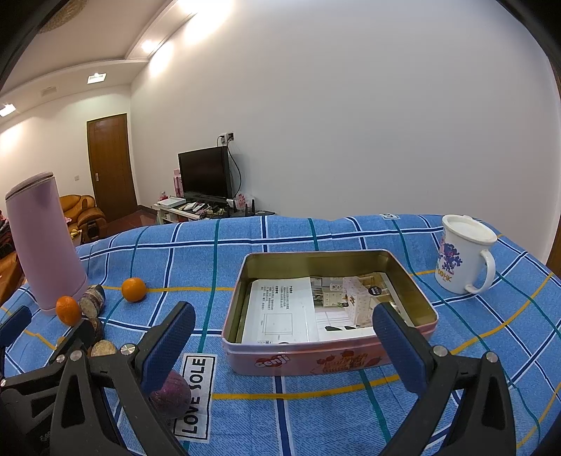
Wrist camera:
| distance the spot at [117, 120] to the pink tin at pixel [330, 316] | 4856 mm. |
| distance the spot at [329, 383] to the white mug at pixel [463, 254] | 244 mm. |
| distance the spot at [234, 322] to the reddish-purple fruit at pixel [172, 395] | 104 mm. |
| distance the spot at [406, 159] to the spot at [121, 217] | 4649 mm. |
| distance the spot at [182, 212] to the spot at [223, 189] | 487 mm. |
